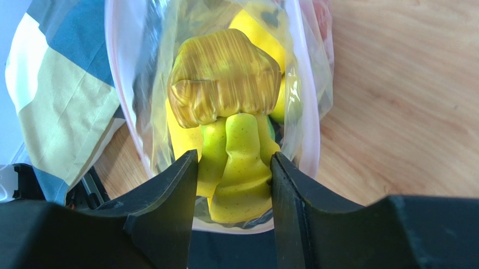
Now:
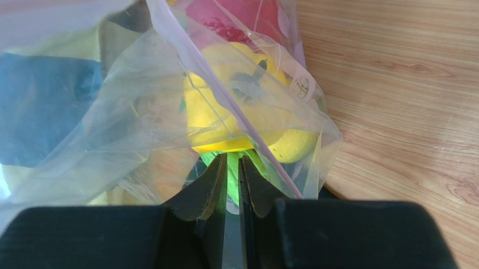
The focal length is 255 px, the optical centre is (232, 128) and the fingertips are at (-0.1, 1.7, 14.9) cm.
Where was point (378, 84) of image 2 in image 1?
[365, 105]
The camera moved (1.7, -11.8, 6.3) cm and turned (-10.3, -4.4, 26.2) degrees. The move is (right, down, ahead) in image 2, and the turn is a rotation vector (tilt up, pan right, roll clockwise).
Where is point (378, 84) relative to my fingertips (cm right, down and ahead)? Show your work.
Same point in image 1: (365, 105)
Lens distortion: small
With the camera's turn undone = (365, 105) rotated by (10.3, 4.4, -26.2) degrees = (361, -11)
Parallax in y = -11 - 84 = -95 px
Pixels from centre = -11 - 128 = -139 px
Depth = (focal length · move down - pixels from centre · move ahead) / parallax = (255 · (-11.8) - (-139) · 6.3) / (-95) = (-3009 - (-875.7)) / (-95) = -2133.3 / (-95) = 22.5 cm
Right of the camera ≈ 13.1 cm
Down from the camera ≈ -3.9 cm
From the fingertips = (right, down, depth) - fingertips = (13.1, -3.9, 22.5) - (-0.1, 1.7, 14.9) = (13.2, -5.6, 7.6) cm
Between the fingers? no
